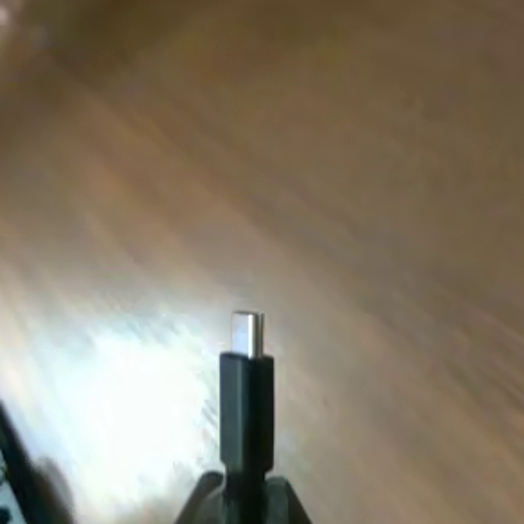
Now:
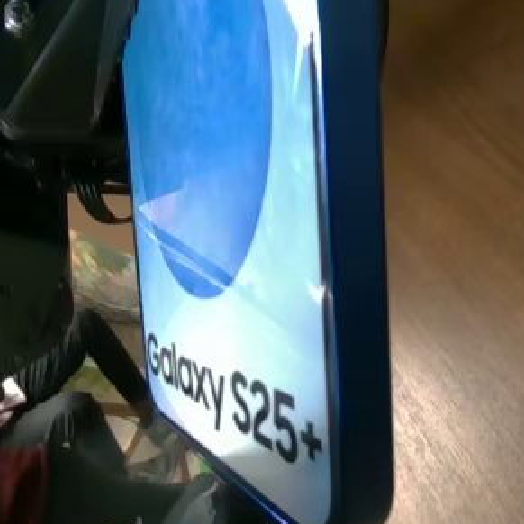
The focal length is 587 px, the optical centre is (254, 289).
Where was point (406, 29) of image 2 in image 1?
[66, 0]
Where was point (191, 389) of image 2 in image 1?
moved
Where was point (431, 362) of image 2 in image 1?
[116, 320]
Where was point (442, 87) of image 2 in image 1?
[101, 59]
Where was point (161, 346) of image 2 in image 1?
moved
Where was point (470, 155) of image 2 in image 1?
[129, 124]
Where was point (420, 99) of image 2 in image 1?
[84, 71]
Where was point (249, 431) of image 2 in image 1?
moved
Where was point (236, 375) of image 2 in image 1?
moved
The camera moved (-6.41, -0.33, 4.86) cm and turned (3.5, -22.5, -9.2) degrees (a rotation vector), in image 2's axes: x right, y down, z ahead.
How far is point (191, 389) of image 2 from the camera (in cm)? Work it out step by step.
Same point in image 1: it moved, so can't triangulate
Estimated depth ~ 9.7 cm
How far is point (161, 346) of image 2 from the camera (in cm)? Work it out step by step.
Same point in image 1: it moved, so can't triangulate
Estimated depth ~ 11.0 cm
